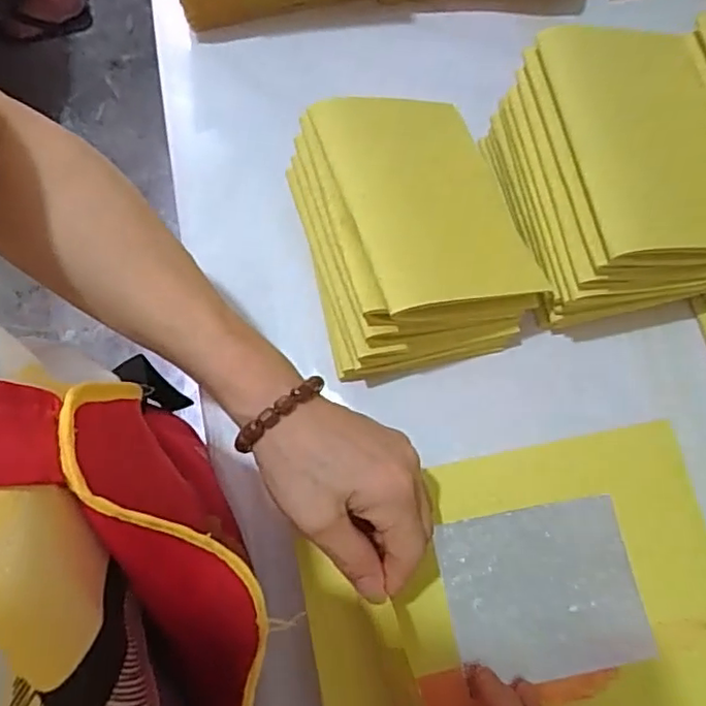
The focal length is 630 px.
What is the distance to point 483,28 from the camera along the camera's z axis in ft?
1.728

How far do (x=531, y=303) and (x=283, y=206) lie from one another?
22.7 cm

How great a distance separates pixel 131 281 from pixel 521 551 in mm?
254

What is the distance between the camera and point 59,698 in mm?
148

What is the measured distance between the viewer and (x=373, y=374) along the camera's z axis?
0.413 meters

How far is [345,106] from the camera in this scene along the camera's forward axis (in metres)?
0.408

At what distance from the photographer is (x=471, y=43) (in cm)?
52.0

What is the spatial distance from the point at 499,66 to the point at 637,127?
15.7cm

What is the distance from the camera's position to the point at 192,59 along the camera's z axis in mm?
525

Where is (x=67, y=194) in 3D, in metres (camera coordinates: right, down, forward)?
(-0.136, -0.076, 0.300)

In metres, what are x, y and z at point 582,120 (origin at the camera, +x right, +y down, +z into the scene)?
(0.142, -0.144, 0.389)

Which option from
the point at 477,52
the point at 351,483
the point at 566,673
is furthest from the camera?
the point at 477,52

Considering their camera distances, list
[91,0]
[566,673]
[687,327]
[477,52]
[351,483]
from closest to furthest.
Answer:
[351,483] → [566,673] → [687,327] → [477,52] → [91,0]

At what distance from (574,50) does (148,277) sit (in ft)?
1.003

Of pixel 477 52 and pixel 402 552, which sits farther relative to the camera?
pixel 477 52

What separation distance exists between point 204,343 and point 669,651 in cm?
29.4

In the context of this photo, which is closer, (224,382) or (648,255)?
(224,382)

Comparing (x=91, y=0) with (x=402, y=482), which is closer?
(x=402, y=482)

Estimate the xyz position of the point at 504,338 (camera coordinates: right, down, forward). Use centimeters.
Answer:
(10.3, -1.0, 42.7)

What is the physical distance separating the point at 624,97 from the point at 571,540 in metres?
0.277

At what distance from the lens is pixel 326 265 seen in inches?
16.13

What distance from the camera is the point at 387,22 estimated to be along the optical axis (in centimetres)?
53.6

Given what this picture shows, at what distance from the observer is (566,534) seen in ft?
1.163
